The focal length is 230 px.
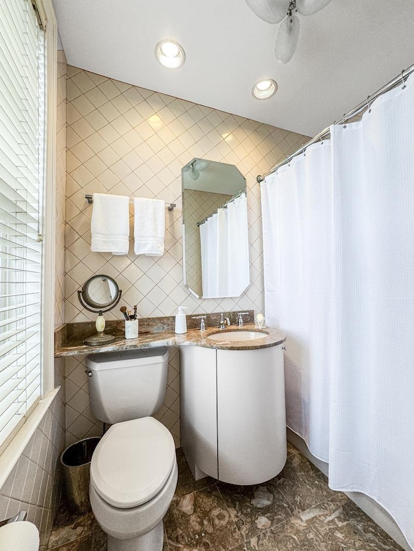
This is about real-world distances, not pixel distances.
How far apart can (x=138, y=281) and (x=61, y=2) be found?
57.3 inches

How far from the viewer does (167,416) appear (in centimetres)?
157

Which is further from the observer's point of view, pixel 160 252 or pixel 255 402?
pixel 160 252

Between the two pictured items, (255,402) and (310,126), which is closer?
(255,402)

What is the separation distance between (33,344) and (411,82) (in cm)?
182

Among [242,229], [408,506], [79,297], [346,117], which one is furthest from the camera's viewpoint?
[242,229]

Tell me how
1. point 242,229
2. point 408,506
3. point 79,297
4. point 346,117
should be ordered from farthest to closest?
1. point 242,229
2. point 79,297
3. point 346,117
4. point 408,506

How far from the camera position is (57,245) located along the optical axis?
119 cm

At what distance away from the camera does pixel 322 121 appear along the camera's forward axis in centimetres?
200

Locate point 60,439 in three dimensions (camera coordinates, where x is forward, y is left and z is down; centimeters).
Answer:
(124, 80, 89)

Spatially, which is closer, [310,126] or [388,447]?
[388,447]

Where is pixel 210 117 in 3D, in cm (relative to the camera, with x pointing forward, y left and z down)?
(182, -3, -126)

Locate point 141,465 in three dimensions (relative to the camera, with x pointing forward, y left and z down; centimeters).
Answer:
(92, 26, 76)

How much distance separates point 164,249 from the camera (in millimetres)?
1616

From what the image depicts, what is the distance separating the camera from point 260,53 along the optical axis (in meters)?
1.38

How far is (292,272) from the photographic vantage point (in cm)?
159

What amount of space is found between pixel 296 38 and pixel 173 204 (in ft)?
3.49

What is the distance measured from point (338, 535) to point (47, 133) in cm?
225

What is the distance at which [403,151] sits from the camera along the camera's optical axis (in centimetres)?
94

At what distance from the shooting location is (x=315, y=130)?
2.12 m

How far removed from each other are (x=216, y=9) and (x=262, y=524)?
8.37 feet

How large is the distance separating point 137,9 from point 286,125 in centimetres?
139

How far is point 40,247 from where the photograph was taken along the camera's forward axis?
3.19 ft
